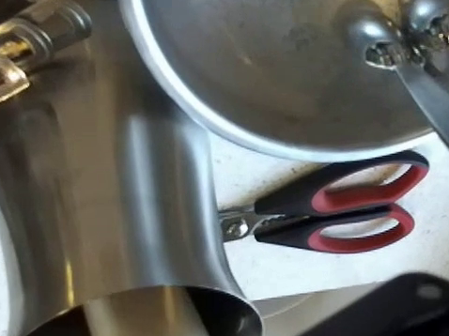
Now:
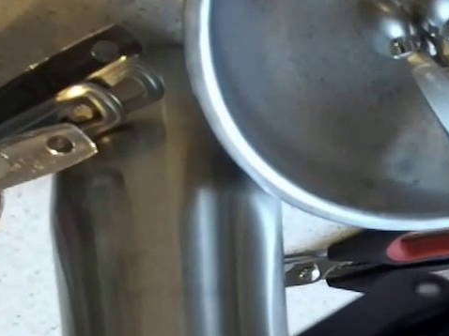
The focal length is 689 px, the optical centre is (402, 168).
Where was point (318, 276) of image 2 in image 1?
[246, 231]
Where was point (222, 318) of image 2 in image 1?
[160, 229]
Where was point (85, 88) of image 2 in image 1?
[14, 24]
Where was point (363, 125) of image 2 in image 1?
[283, 67]
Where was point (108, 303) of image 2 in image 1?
[49, 223]
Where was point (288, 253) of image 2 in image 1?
[216, 210]
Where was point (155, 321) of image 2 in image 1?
[97, 233]
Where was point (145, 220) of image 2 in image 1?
[79, 148]
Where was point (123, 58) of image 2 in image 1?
out of view
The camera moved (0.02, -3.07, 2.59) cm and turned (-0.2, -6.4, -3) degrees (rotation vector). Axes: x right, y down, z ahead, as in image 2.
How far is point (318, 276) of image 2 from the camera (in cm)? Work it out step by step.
Same point in image 1: (246, 231)
Lens distortion: small
Without the rotation = (246, 231) rotated by (0.2, 6.4, 3) degrees = (322, 221)
Shift in y = 221 - 276 = -55 px
Pixels from centre = 221 - 168 = 53 px
Depth = (focal length · move down - pixels from centre · move ahead) / shift = (689 · (-3.07) - 53 · 2.59) / (-55) = (-2115.23 - 137.27) / (-55) = -2252.5 / (-55) = 41.0 cm
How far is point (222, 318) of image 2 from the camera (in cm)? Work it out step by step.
Same point in image 1: (160, 229)
Lens distortion: small
Without the rotation = (160, 229) rotated by (0.2, 6.4, 3) degrees = (241, 214)
Shift in y = 214 - 318 = -104 px
Pixels from centre = 214 - 168 = 46 px
Depth = (focal length · move down - pixels from centre · move ahead) / shift = (689 · (-3.07) - 46 · 2.59) / (-104) = (-2115.23 - 119.14) / (-104) = -2234.37 / (-104) = 21.5 cm
